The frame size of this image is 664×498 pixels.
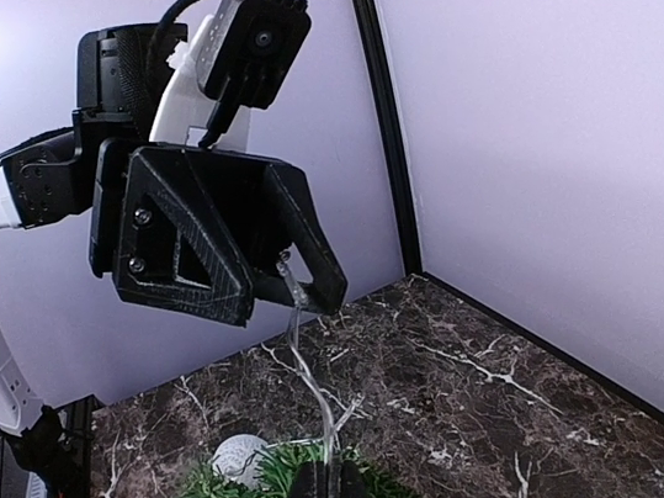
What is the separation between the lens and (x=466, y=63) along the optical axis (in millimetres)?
575

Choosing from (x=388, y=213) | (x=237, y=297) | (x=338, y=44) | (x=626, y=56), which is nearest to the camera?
(x=237, y=297)

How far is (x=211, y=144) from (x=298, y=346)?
58.1 centimetres

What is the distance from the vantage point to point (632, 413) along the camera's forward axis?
421mm

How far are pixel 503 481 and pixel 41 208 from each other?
517 mm

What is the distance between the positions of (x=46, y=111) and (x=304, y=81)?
446 mm

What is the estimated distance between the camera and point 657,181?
0.366 metres

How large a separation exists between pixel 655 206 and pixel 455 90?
1.177ft

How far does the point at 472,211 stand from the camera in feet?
2.275

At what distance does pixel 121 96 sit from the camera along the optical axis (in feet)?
0.715

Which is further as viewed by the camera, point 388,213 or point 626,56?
point 388,213

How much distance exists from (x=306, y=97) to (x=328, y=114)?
54 millimetres

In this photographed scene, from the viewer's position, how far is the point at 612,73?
36.9cm

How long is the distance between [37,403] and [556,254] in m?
0.749

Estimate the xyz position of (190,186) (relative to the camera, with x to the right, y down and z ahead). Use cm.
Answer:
(-5.2, -2.3, 14.9)

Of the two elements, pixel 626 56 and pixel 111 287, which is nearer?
pixel 626 56

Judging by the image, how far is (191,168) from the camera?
0.159m

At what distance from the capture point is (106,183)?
16.3cm

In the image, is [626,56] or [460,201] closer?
[626,56]

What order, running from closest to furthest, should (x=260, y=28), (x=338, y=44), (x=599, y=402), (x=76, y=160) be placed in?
(x=260, y=28) < (x=76, y=160) < (x=599, y=402) < (x=338, y=44)

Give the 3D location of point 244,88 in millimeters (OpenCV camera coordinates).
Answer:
(-37, -68, 168)

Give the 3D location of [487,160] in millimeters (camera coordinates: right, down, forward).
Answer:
(240, -137, 616)

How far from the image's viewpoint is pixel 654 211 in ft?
1.245
